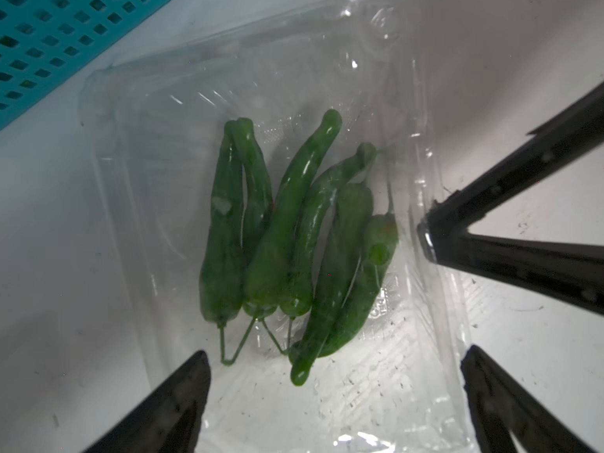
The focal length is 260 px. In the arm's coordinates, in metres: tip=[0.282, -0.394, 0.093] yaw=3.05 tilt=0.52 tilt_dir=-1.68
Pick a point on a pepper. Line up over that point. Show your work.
Pepper: at (323, 311)
Spot straight below the gripper: (331, 322)
Error right in the image ≈ -0.004 m
Error up in the image ≈ 0.006 m
Image right, in the arm's axes = (cos(yaw), sin(yaw)) = (cos(3.05), sin(3.05)) = (-0.996, 0.091)
Image up, in the arm's axes = (-sin(yaw), cos(yaw)) = (-0.091, -0.996)
Move = error right · image right + error up · image up = -0.004 · (-0.996, 0.091) + 0.006 · (-0.091, -0.996) = (0.003, -0.006) m
Goal = tip + move = (0.282, -0.394) + (0.003, -0.006) = (0.285, -0.400) m
Distance to move = √(0.003² + (-0.006)²) = 0.007 m
Already lined up (within 0.02 m)? 0.007 < 0.02, so yes
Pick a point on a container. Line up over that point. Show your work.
Container: at (214, 85)
Spot straight below the gripper: (331, 322)
Error right in the image ≈ -0.075 m
Error up in the image ≈ 0.133 m
Image right, in the arm's axes = (cos(yaw), sin(yaw)) = (cos(3.05), sin(3.05)) = (-0.996, 0.091)
Image up, in the arm's axes = (-sin(yaw), cos(yaw)) = (-0.091, -0.996)
Move = error right · image right + error up · image up = -0.075 · (-0.996, 0.091) + 0.133 · (-0.091, -0.996) = (0.063, -0.139) m
Goal = tip + move = (0.282, -0.394) + (0.063, -0.139) = (0.345, -0.533) m
Distance to move = √(0.063² + (-0.139)²) = 0.153 m
Already lined up (within 0.02 m)? 0.153 ≥ 0.02, so no
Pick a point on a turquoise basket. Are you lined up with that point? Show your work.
Turquoise basket: at (32, 29)
Spot straight below the gripper: (331, 322)
Error right in the image ≈ -0.150 m
Error up in the image ≈ 0.139 m
Image right, in the arm's axes = (cos(yaw), sin(yaw)) = (cos(3.05), sin(3.05)) = (-0.996, 0.091)
Image up, in the arm's axes = (-sin(yaw), cos(yaw)) = (-0.091, -0.996)
Move = error right · image right + error up · image up = -0.150 · (-0.996, 0.091) + 0.139 · (-0.091, -0.996) = (0.137, -0.152) m
Goal = tip + move = (0.282, -0.394) + (0.137, -0.152) = (0.419, -0.546) m
Distance to move = √(0.137² + (-0.152)²) = 0.205 m
Lined up (within 0.02 m)? 0.205 ≥ 0.02, so no
